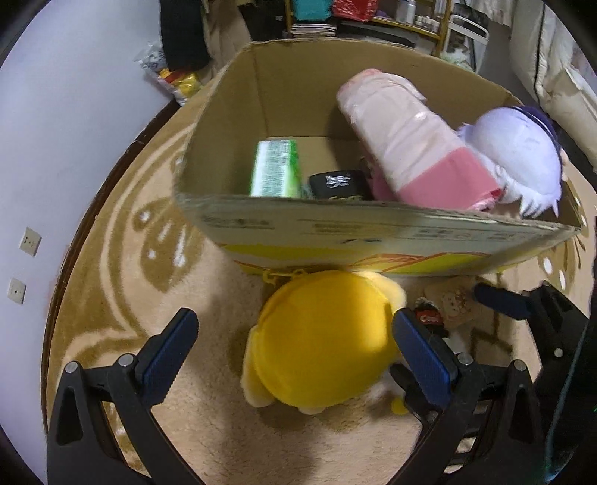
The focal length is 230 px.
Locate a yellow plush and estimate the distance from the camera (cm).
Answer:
(320, 343), 11.2 cm

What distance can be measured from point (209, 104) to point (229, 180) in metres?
0.044

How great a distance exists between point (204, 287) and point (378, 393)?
0.153m

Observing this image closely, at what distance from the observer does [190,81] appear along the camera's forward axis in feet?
2.516

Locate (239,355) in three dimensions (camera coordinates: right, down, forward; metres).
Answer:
(-0.039, 0.079, 0.146)

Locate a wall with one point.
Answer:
(56, 149)

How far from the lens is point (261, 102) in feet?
0.558

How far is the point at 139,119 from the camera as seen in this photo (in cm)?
79.3

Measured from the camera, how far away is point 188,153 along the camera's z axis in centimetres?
7.6

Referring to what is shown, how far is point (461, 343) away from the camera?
14.0 centimetres

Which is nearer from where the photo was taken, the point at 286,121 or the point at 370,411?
the point at 370,411

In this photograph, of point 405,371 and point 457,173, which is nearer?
point 457,173

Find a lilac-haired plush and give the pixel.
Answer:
(518, 157)

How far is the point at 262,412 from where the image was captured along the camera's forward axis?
0.129m

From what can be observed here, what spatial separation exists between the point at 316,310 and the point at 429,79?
19.8 cm

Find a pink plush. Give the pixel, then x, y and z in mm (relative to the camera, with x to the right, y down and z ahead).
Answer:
[410, 149], at (60, -49, 102)

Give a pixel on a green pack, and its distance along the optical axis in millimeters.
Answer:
[276, 168], 135 millimeters

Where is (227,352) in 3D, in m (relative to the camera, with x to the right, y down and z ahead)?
(-0.049, 0.078, 0.147)

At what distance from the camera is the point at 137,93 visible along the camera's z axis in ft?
2.273

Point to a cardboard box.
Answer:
[373, 234]

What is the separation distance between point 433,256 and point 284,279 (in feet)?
0.303

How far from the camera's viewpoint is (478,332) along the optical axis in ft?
0.466

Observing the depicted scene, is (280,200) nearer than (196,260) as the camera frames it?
Yes
